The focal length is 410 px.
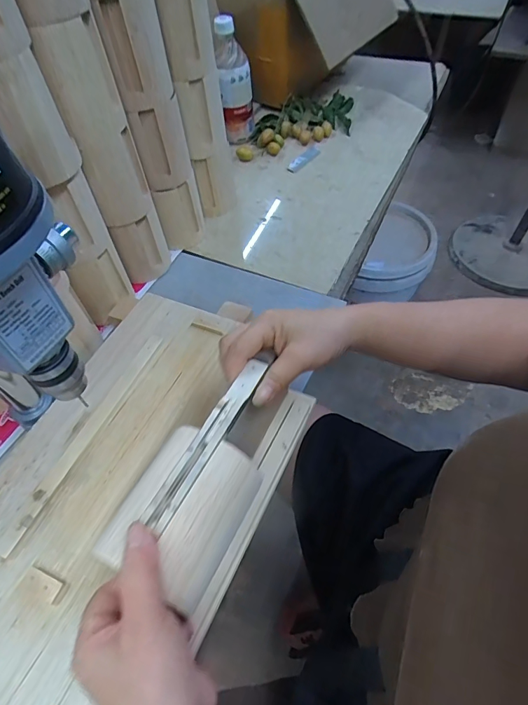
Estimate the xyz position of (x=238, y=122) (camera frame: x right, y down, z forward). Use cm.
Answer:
(-4.5, -41.0, 72.0)

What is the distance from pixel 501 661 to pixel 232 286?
18.39 inches

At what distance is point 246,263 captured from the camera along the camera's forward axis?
0.586 m

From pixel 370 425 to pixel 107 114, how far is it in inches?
39.22

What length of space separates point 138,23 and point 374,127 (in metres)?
0.485

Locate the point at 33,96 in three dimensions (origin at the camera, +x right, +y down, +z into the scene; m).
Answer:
(-0.189, -0.210, 0.333)

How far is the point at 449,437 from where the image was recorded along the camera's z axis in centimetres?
111.0

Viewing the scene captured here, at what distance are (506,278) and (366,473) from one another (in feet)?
4.276

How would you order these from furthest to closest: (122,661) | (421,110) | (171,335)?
(421,110) > (171,335) > (122,661)

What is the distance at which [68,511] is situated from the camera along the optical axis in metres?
0.365

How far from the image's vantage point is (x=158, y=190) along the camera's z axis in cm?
52.6

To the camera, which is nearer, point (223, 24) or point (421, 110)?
point (223, 24)

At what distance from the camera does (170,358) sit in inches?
17.86

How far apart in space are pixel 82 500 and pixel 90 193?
313mm

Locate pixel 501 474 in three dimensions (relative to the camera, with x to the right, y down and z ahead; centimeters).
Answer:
(13.0, 6.7, 22.4)

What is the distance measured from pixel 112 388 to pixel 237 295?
0.205 m

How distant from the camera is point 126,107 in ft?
1.447

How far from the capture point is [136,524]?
24.9cm

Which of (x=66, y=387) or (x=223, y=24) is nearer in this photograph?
(x=66, y=387)

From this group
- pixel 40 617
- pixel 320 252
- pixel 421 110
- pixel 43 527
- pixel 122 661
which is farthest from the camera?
pixel 421 110

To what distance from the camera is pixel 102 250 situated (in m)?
0.470

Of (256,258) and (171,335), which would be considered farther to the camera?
(256,258)

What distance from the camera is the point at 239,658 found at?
872 millimetres
